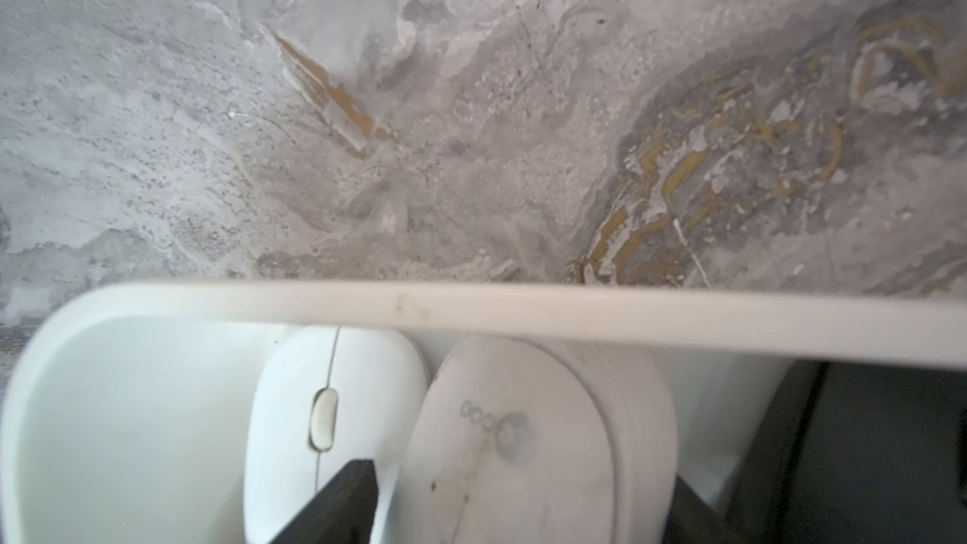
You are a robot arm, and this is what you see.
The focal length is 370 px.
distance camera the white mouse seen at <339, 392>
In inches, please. The white mouse seen at <339, 392> has a depth from the camera of 4.1 in.
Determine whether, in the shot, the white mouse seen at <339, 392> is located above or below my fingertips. The white mouse seen at <339, 392> appears above the fingertips in the shot.
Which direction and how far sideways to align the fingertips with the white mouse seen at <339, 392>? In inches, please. Centering the tool tip on the white mouse seen at <339, 392> calls for a sideways translation of 1.9 in left.
